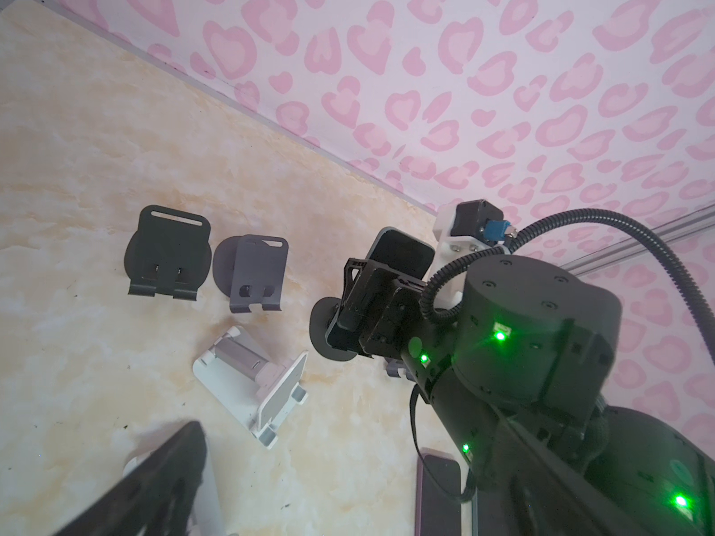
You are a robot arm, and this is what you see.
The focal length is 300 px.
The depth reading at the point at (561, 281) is 6.3 inches.
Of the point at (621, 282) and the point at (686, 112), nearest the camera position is the point at (686, 112).
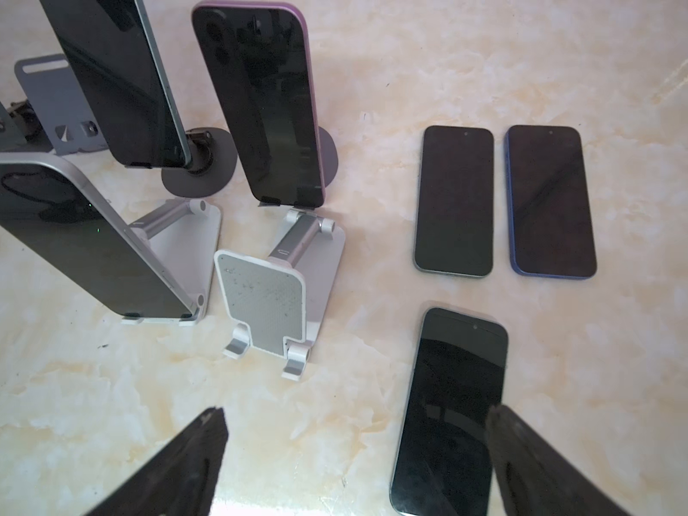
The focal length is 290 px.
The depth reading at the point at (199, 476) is 3.3 inches.
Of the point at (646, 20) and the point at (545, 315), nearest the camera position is the point at (545, 315).
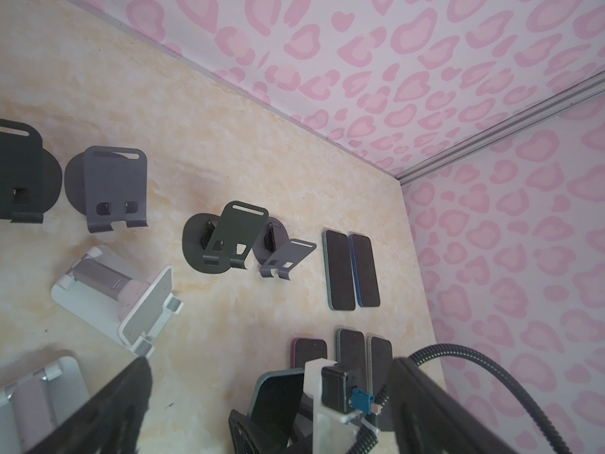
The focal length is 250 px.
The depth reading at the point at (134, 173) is 10.1 inches.
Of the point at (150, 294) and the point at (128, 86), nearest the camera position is the point at (150, 294).
